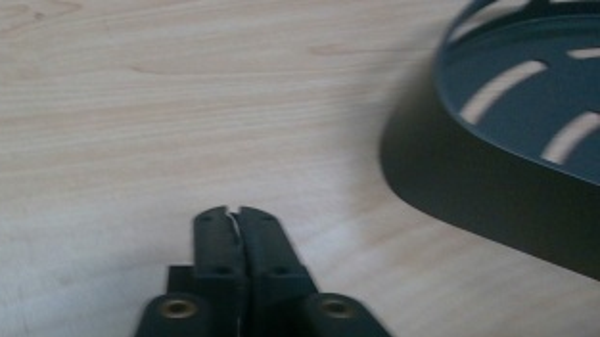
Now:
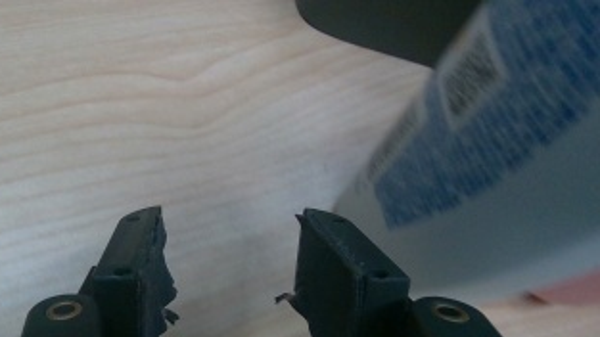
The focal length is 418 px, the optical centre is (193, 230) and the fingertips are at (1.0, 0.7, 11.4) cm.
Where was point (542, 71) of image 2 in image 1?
out of view
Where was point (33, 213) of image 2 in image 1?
out of view
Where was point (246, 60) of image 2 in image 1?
[330, 244]
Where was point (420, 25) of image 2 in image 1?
[535, 221]
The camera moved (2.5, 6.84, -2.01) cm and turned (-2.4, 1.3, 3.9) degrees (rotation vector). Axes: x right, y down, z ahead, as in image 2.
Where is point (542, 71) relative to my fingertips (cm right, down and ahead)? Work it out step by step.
In image 1: out of view, so can't triangulate
Depth ≈ 6.7 cm
Right of the camera = (x − centre x) × depth / focal length = (542 − 193) × 6.7 / 418 = 5.6 cm
Down from the camera = (y − centre y) × depth / focal length = (71 − 230) × 6.7 / 418 = -2.5 cm
From the fingertips = (right, down, depth) − fingertips = (5.6, -2.5, 6.7) − (1.0, 0.7, 11.4) = (4.6, -3.2, -4.7) cm
Between the fingers? no
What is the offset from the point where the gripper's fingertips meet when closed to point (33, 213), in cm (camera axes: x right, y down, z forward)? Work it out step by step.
In image 1: out of view, so can't triangulate
Depth ≈ 13.6 cm
Right of the camera = (x − centre x) × depth / focal length = (33 − 193) × 13.6 / 418 = -5.2 cm
Down from the camera = (y − centre y) × depth / focal length = (213 − 230) × 13.6 / 418 = -0.6 cm
From the fingertips = (right, down, depth) − fingertips = (-5.2, -0.6, 13.6) − (1.0, 0.7, 11.4) = (-6.2, -1.3, 2.2) cm
Between the fingers? no
